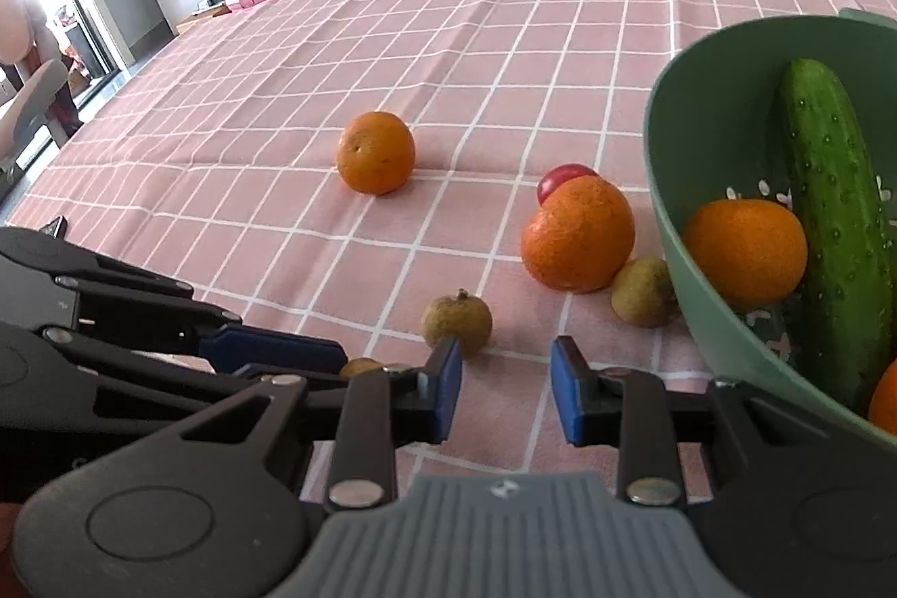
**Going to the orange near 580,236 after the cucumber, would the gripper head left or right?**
left

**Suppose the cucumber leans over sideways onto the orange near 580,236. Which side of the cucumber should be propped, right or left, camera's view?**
left

